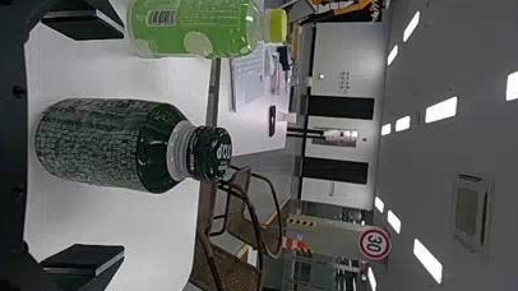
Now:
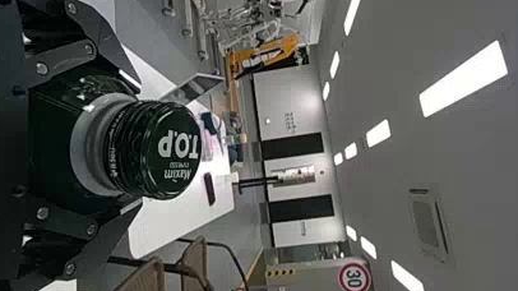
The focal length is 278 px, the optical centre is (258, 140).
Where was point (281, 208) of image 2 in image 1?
[314, 165]
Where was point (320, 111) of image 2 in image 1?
[380, 76]
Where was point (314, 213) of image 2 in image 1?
[346, 178]
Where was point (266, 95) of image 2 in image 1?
[326, 48]
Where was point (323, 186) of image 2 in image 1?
[362, 154]
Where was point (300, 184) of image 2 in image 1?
[339, 146]
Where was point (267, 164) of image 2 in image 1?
[310, 119]
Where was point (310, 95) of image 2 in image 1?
[373, 56]
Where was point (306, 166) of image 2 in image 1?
[350, 130]
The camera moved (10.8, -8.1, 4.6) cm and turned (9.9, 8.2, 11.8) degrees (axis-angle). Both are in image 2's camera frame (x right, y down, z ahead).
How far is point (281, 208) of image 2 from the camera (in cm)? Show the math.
In image 1: (314, 165)
Lens distortion: small
With the camera's turn undone = (314, 165) rotated by (-9.9, -8.2, -11.8) degrees = (284, 205)
Disparity in x = 284 - 281 = 3 px, too small to triangulate
Depth ≈ 792.5 cm
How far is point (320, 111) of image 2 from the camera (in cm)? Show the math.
In image 1: (380, 76)
Lens distortion: small
With the camera's turn undone = (380, 76) rotated by (-9.9, -8.2, -11.8) degrees = (323, 109)
Disparity in x = 323 - 320 = 3 px, too small to triangulate
Depth ≈ 808.4 cm
